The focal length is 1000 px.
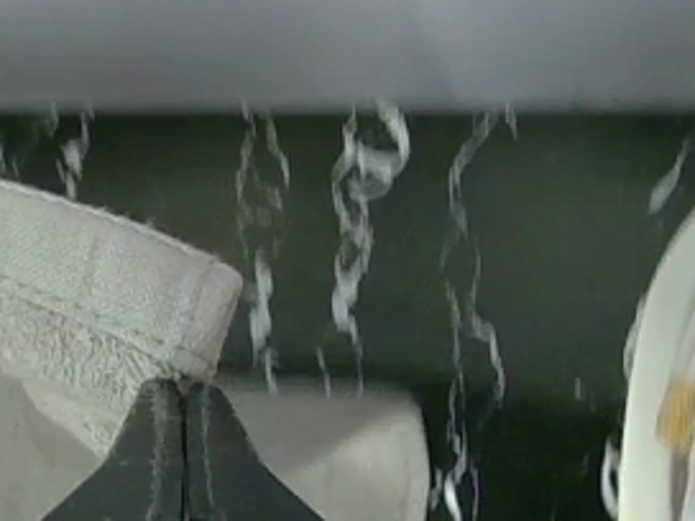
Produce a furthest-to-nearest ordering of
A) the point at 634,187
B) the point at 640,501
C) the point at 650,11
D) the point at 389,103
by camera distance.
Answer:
the point at 389,103, the point at 634,187, the point at 650,11, the point at 640,501

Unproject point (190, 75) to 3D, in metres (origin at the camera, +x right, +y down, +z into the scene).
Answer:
(-0.063, -0.074, 0.395)

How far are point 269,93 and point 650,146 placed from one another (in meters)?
0.143

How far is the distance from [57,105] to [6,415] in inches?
5.50

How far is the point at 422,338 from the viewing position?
374mm

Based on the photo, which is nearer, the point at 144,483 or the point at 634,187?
the point at 144,483

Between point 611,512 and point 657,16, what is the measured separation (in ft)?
0.520

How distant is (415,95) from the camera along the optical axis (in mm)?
392

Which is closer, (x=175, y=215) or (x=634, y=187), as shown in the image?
(x=634, y=187)

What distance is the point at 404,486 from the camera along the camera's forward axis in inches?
14.19

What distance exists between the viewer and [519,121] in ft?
1.274

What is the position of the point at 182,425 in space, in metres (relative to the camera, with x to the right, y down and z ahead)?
(-0.020, 0.020, 0.122)

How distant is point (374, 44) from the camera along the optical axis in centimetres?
35.6

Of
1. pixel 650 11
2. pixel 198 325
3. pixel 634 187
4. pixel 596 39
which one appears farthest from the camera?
pixel 634 187

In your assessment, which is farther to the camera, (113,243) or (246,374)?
(246,374)

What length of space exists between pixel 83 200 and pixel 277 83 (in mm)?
101

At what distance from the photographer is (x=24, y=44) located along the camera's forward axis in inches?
15.12

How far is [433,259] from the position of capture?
0.381 meters

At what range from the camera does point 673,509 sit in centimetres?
25.6

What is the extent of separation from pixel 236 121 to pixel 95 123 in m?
0.066

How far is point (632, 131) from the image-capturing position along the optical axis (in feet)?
1.239

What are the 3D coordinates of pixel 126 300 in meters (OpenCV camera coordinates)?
(-0.037, 0.007, 0.162)

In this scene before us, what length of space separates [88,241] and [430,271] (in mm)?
226
